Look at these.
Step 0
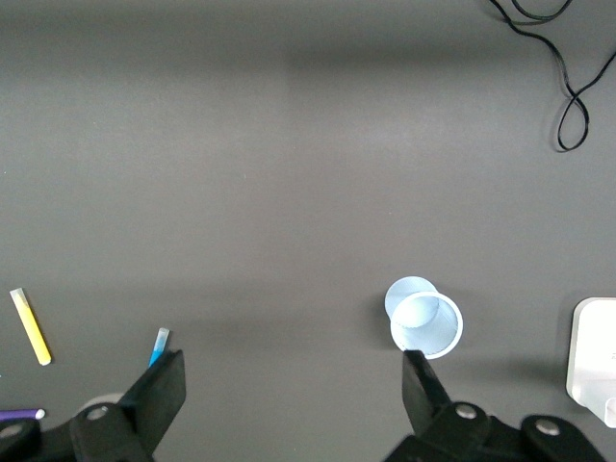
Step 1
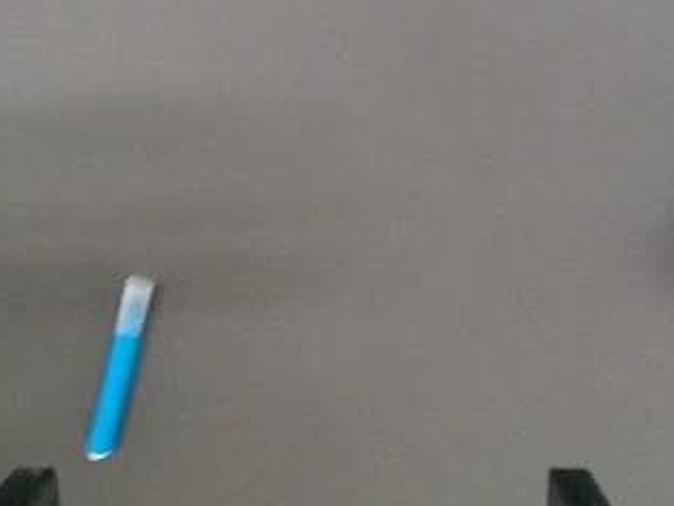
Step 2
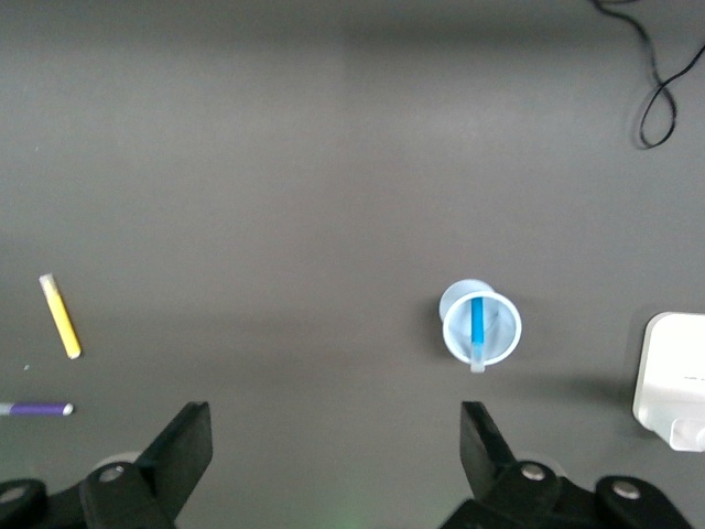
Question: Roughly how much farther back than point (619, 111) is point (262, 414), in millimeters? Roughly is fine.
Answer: 113

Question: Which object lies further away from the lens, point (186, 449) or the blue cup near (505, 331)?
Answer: blue cup near (505, 331)

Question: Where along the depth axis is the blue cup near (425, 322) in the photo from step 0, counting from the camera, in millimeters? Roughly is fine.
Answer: 556

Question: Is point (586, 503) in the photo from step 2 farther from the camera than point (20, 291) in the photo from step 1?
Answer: no

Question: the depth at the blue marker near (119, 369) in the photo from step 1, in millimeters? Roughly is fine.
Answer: 510

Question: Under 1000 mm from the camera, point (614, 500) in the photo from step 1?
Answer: yes

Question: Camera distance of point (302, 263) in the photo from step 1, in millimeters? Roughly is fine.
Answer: 484

